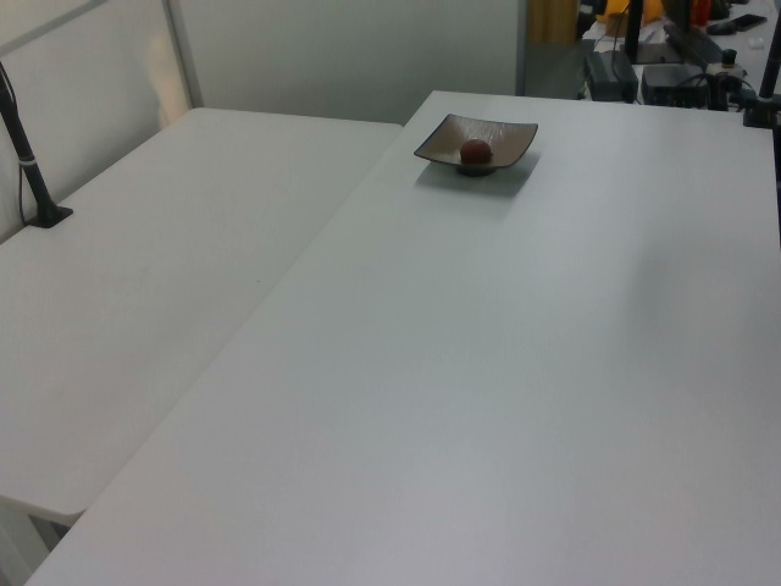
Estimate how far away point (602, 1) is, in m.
1.141
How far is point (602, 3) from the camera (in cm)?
114.2
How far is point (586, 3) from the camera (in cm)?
104.7
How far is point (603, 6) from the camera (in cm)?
114.4
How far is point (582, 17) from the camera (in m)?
1.070
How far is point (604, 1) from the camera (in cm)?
113.9
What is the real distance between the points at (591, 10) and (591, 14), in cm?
0.8
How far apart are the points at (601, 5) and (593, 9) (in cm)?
9.5
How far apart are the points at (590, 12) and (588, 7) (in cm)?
0.7
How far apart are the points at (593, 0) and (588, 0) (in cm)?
0.7
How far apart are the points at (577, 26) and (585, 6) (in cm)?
3.2
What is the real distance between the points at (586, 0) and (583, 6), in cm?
2.2
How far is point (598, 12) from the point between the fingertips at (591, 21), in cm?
4.4
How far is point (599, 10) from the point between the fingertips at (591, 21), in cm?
4.4
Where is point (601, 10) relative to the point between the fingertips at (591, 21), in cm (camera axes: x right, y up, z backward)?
2.2, 2.7, -2.7
